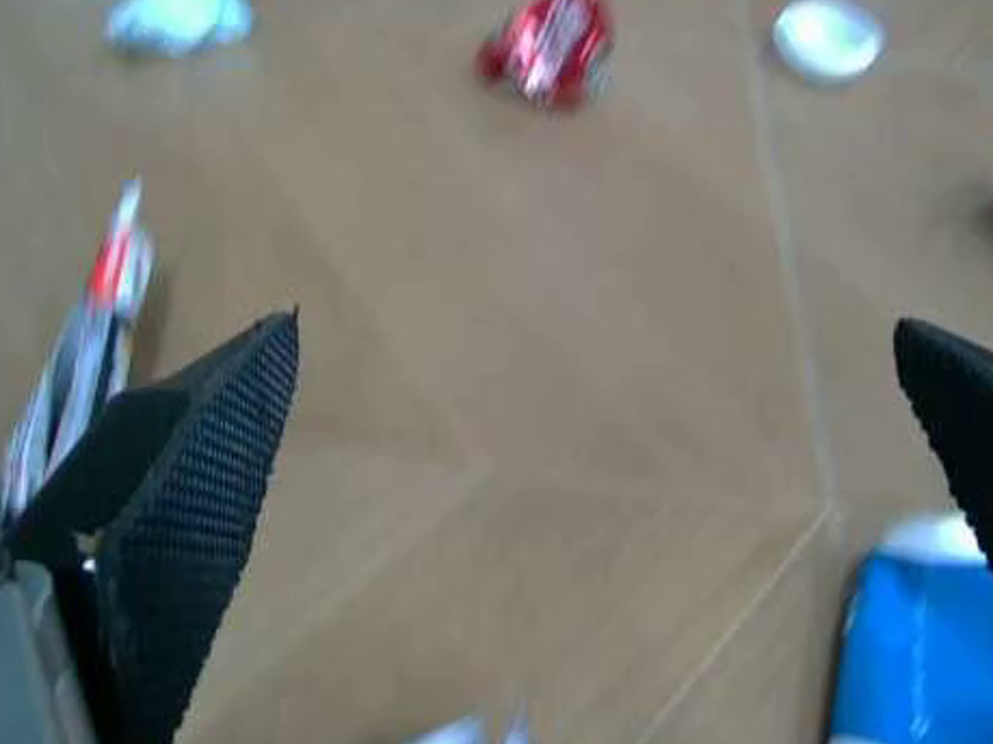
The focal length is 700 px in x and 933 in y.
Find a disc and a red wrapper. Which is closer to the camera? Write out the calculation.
Disc: at (825, 35), depth ~ 65.3 cm
Red wrapper: at (552, 35), depth ~ 59.2 cm
Compare the depths: 59.2 < 65.3
Answer: red wrapper
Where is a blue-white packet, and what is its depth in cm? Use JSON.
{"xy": [950, 678], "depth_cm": 31.3}
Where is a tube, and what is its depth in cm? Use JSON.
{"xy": [85, 364], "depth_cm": 39.3}
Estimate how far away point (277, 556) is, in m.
0.384
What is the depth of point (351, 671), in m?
0.352
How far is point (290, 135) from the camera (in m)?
0.587
